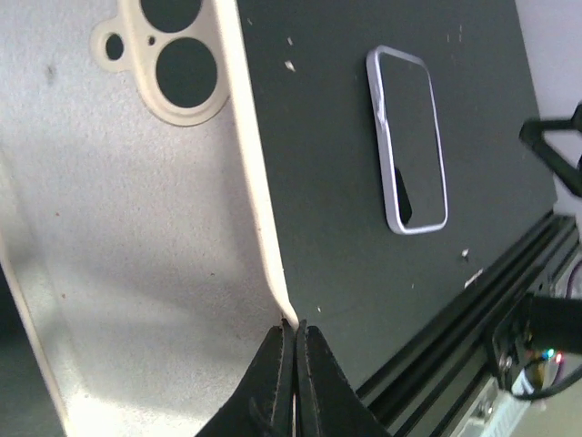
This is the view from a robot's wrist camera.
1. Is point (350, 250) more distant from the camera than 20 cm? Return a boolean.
True
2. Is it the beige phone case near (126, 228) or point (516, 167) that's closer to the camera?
The beige phone case near (126, 228)
